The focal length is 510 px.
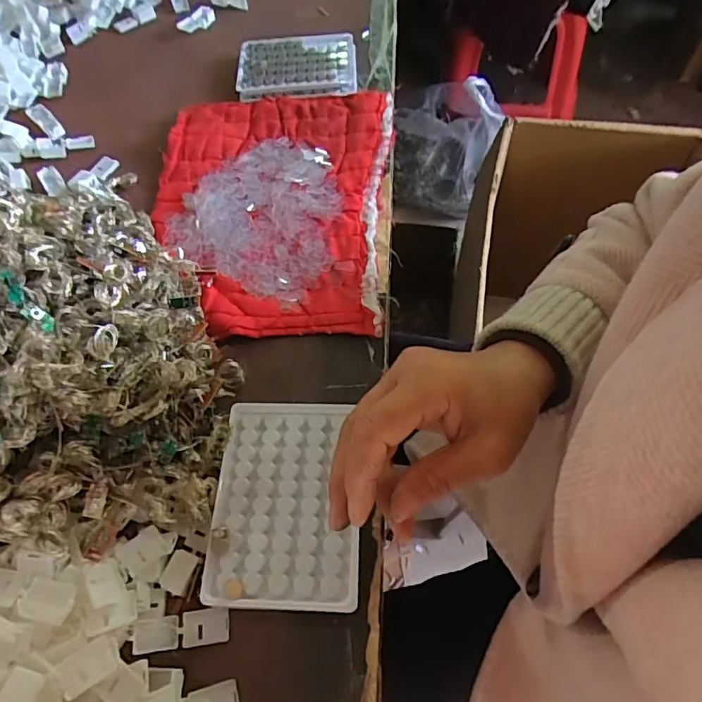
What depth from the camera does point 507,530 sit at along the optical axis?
0.37m

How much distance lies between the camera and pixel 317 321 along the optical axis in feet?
1.37

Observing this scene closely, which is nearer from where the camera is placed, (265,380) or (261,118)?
(265,380)

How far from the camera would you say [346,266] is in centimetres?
44.4

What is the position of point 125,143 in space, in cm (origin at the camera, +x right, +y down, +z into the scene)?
(-24.8, -22.8, 56.1)

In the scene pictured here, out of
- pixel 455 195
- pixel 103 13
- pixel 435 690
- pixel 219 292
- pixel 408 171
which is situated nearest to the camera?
pixel 219 292

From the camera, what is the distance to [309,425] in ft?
1.18

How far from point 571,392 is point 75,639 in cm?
31.5

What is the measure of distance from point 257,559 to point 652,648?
0.21 meters

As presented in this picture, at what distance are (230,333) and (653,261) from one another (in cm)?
29.5

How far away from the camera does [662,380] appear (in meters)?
0.20

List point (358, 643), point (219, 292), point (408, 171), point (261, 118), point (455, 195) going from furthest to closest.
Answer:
point (408, 171)
point (455, 195)
point (261, 118)
point (219, 292)
point (358, 643)

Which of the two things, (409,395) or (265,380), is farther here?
(265,380)

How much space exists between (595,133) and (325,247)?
63.2cm

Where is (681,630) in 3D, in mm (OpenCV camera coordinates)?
(131, 111, 202)

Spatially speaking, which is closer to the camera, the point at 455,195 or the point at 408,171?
the point at 455,195

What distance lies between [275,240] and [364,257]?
83 millimetres

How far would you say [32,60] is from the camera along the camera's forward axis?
62.1 cm

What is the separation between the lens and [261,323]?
41.8 cm

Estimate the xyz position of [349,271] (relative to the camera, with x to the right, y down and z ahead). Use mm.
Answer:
(-2, -69, 441)

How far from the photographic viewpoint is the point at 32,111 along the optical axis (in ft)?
1.91

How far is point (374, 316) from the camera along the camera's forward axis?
0.41 metres

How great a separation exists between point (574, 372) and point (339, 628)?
0.686 feet
